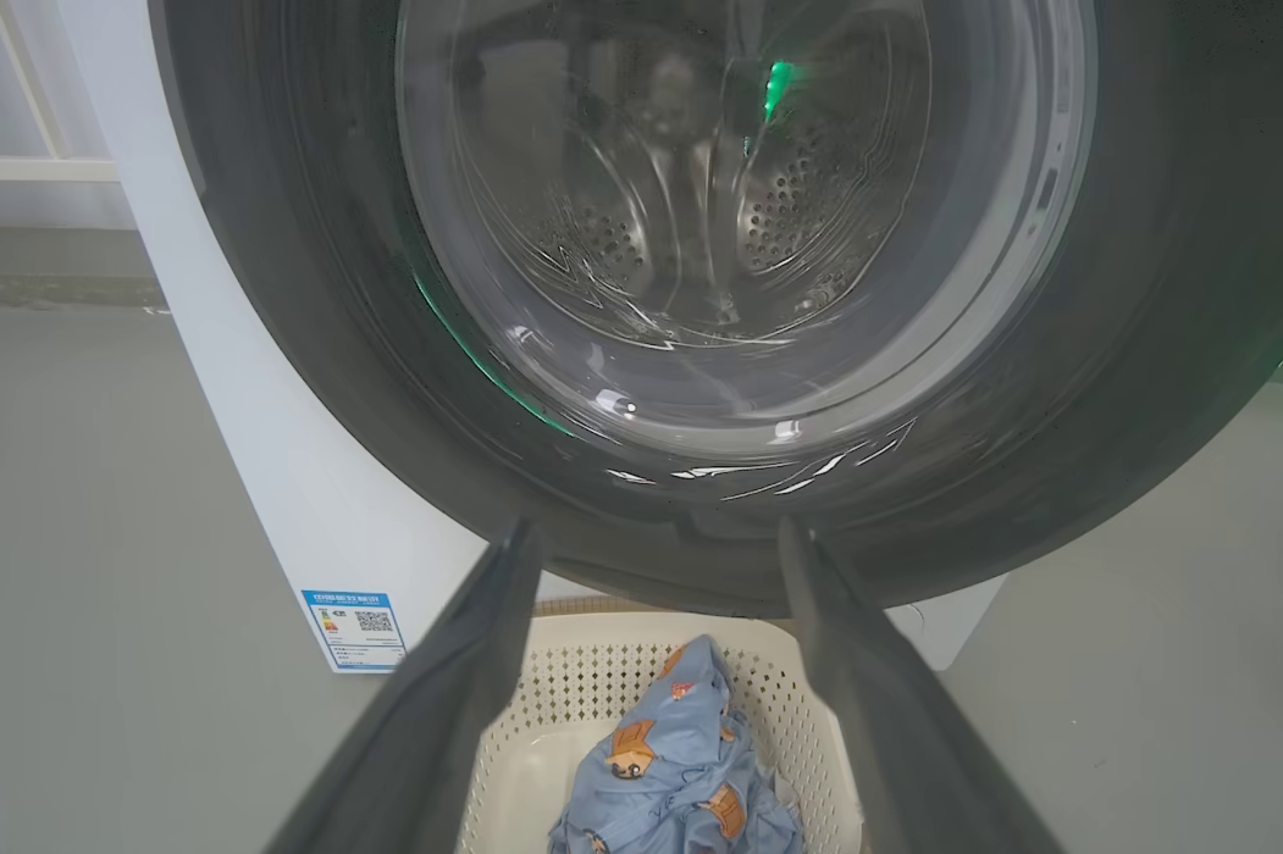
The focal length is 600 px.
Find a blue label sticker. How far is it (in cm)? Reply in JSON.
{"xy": [355, 620], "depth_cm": 47.5}
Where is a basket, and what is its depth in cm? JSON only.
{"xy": [595, 654], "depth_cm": 48.3}
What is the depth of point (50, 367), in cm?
89.1
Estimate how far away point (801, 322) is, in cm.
37.9
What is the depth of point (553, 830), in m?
0.429
